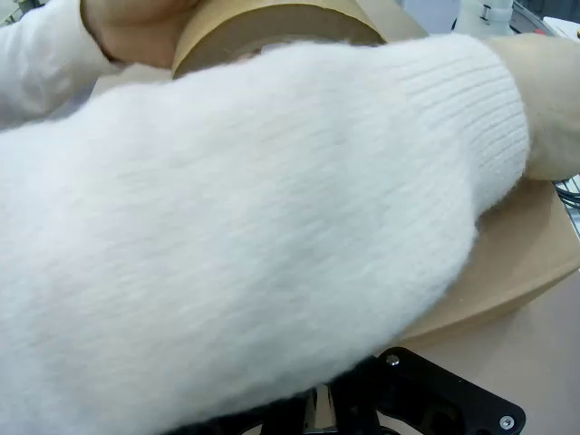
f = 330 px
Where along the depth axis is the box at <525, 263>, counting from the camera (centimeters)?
Around 22.3 cm.
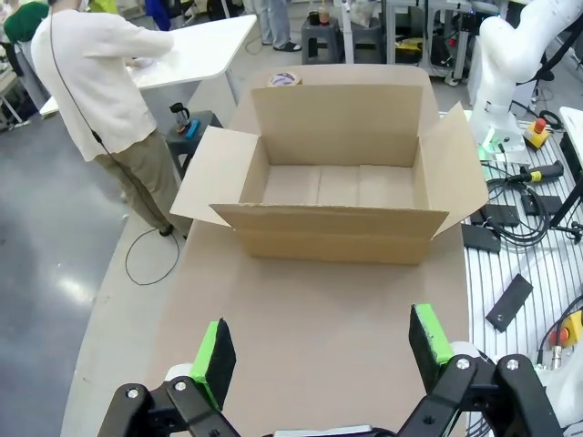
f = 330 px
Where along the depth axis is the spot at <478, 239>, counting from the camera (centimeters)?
Around 74.8 cm.
